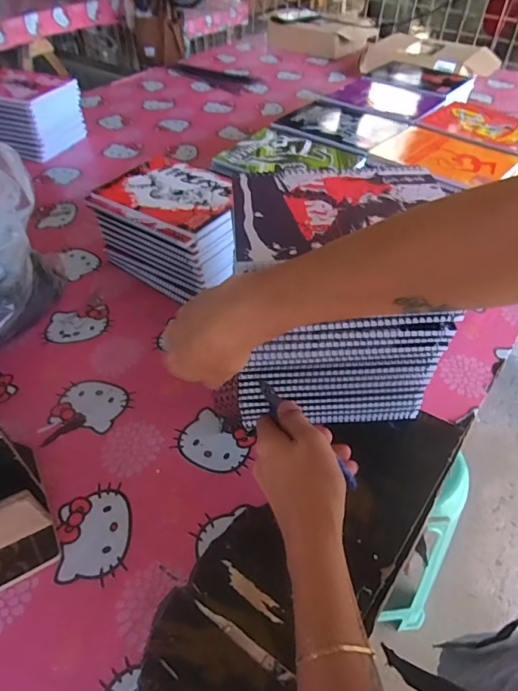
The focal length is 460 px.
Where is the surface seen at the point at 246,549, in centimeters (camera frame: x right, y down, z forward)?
(-1.2, 19.4, 43.6)

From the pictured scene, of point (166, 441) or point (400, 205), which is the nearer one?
point (400, 205)

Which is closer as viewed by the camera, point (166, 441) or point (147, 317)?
point (166, 441)

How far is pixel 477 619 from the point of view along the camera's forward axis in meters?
1.165

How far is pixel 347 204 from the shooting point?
0.420 metres

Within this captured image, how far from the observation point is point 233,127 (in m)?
1.112

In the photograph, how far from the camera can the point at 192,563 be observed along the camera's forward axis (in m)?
0.426

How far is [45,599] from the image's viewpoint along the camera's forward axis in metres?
0.405

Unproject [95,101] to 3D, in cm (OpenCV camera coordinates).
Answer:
(-45.0, -67.3, 126.4)

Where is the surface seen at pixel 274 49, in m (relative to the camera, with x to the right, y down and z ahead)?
(0.052, -1.005, 1.558)

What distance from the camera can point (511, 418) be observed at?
5.494 ft

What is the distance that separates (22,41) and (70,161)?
1.560 m

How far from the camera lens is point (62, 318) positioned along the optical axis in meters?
0.655

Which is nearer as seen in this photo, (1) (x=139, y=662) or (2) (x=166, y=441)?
(1) (x=139, y=662)

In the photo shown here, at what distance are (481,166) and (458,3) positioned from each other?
3.837ft

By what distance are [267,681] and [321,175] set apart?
1.476ft

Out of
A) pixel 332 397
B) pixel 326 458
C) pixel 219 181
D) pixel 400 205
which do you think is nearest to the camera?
pixel 326 458

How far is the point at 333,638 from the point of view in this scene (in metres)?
0.276

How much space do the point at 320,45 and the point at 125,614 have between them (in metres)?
1.700

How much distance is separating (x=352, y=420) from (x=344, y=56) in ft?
4.634

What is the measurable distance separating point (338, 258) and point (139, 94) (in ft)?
4.242

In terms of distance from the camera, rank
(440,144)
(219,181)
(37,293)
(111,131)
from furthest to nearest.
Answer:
(111,131), (440,144), (219,181), (37,293)

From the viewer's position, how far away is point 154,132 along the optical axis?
1120mm
